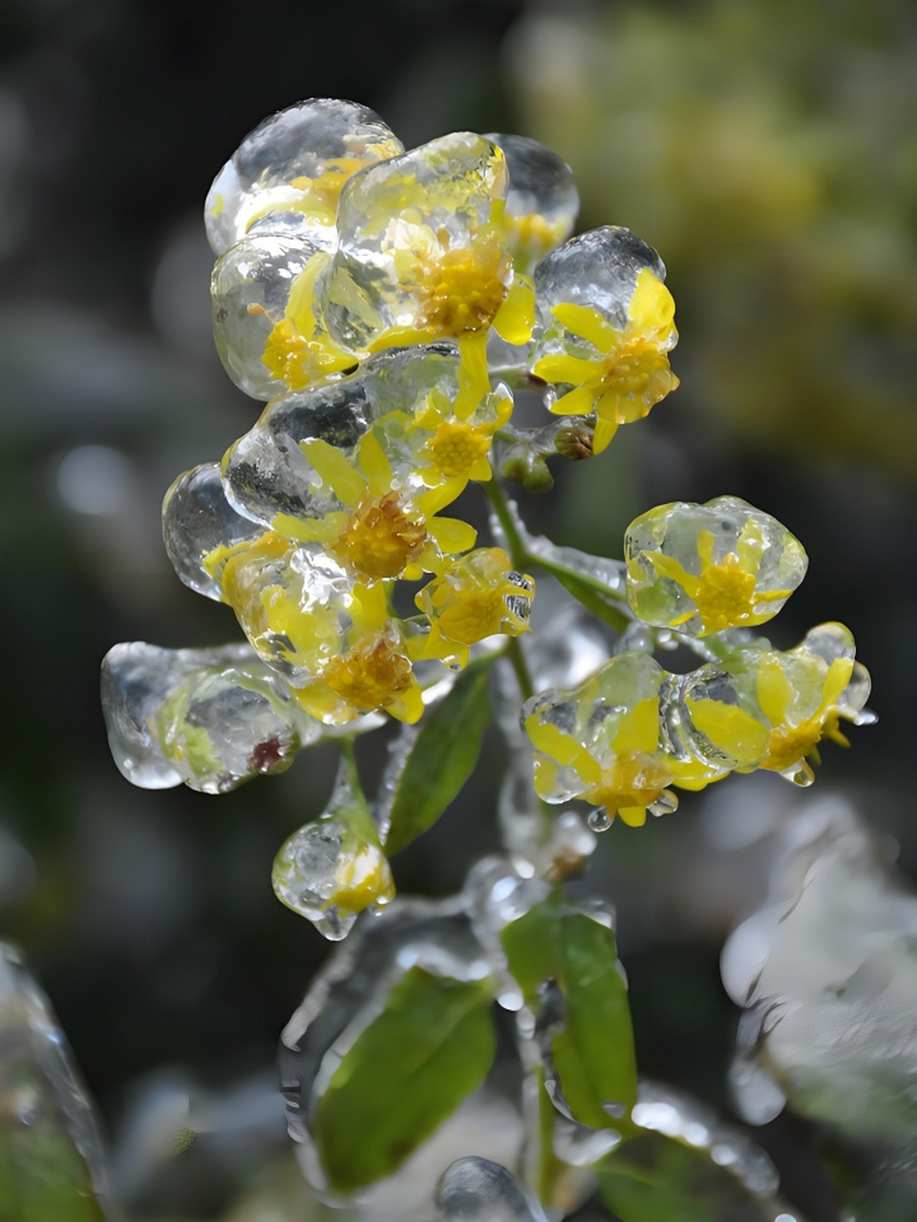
required jaw opening for the ice-encased flower at (x=428, y=254) (cm) ... 2
the flower cluster at (x=392, y=472) width, estimated (cm) ... 8
the green leaf at (x=585, y=1006) z-depth (cm) ... 22
the yellow flower at (x=375, y=516) actual length (cm) ... 2
range to the flower cluster at (x=392, y=472) (cm) ... 19
